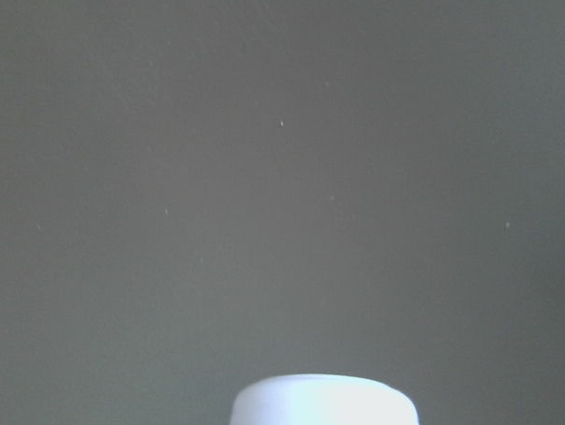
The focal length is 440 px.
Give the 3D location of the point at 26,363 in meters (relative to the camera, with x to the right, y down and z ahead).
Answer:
(-0.218, 0.128, 0.370)

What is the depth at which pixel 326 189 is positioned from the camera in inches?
11.43

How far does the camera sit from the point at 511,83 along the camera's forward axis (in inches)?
10.07

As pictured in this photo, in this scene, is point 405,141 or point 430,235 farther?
point 430,235

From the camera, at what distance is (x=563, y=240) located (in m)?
0.300

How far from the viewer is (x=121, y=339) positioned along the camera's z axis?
0.354 meters

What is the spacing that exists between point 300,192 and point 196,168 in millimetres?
71

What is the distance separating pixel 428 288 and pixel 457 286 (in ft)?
0.069

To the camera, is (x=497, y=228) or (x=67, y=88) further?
(x=497, y=228)

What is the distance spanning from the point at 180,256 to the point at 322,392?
222mm

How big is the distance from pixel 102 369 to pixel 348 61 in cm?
31.3

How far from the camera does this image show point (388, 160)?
0.918ft

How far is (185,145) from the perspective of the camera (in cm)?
28.0

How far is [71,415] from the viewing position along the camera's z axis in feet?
1.299

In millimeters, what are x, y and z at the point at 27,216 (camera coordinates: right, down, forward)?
(-179, 3, 307)

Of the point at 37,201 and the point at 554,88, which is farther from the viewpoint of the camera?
the point at 37,201

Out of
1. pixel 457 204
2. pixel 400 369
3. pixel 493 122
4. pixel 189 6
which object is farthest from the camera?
pixel 400 369

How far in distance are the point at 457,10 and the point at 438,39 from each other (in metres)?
0.017

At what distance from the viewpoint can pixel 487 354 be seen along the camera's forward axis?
1.137ft

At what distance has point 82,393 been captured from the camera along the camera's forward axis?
0.383 meters

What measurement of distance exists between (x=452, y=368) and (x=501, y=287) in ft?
0.273

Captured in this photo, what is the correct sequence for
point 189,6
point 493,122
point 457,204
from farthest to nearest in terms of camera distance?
1. point 457,204
2. point 493,122
3. point 189,6

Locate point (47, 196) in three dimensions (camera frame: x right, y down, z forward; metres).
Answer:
(-0.162, -0.011, 0.300)
